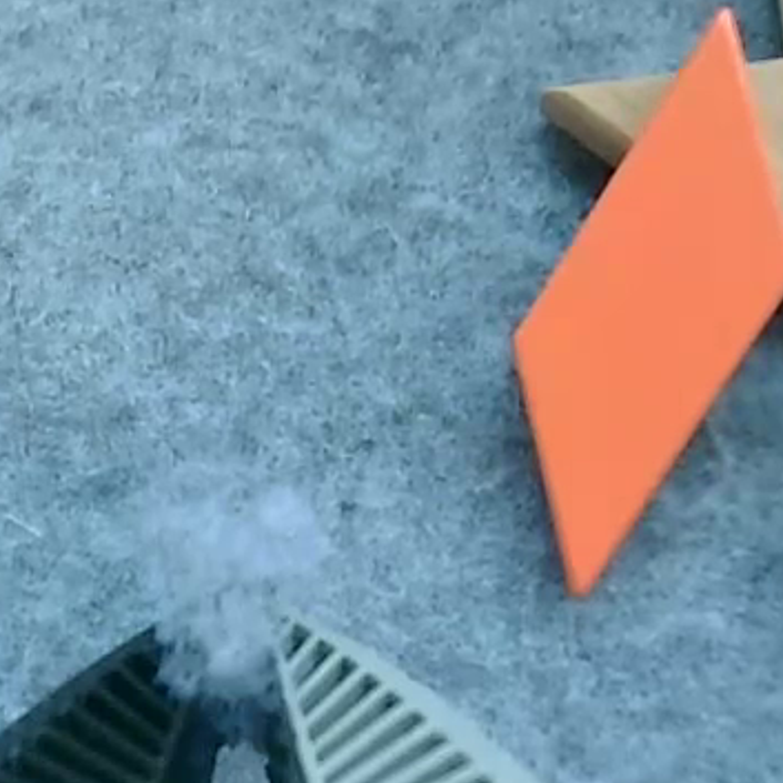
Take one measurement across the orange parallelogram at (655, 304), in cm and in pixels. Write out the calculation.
Physical size: about 2.3 cm
Opposite edges: (571, 249), (740, 360)
Size in the image = sqrt((740 - 571)^2 + (360 - 249)^2) = 202 px
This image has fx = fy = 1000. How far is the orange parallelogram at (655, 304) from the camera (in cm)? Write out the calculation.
Distance = focal length * physical size / size in the image = 1000 * 2.3 / 202 = 11.4 cm
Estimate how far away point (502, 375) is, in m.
0.131
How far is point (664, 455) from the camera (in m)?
0.115
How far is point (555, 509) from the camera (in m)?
0.119
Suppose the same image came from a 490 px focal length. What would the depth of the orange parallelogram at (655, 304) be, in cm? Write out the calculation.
Distance = focal length * physical size / size in the image = 490 * 2.3 / 202 = 5.6 cm
